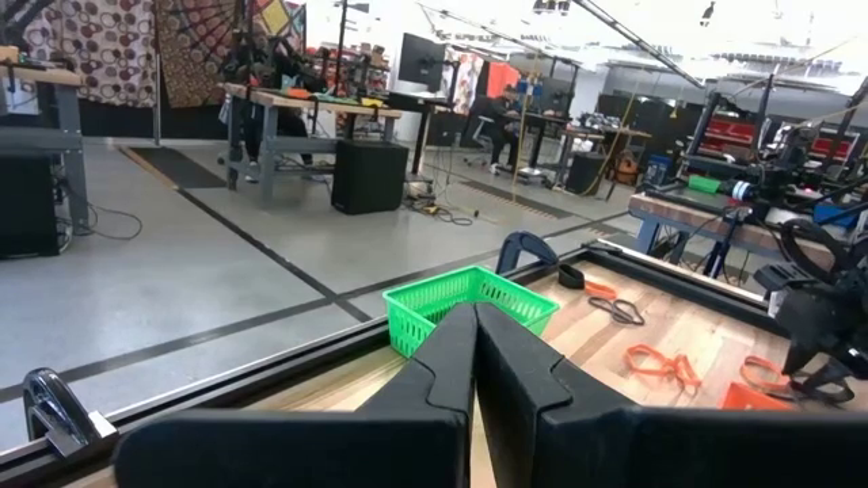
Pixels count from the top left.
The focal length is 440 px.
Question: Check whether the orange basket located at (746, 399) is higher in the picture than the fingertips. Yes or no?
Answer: no

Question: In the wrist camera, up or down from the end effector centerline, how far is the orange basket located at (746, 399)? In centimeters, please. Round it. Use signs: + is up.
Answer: -18

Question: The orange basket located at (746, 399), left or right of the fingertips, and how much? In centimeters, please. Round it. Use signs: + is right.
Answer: 24

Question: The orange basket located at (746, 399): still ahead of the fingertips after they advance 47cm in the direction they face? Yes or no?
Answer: no

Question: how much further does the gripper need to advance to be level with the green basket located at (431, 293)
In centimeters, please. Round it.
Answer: 32

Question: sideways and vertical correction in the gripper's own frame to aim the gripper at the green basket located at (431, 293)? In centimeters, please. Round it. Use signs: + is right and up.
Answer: (-2, -14)

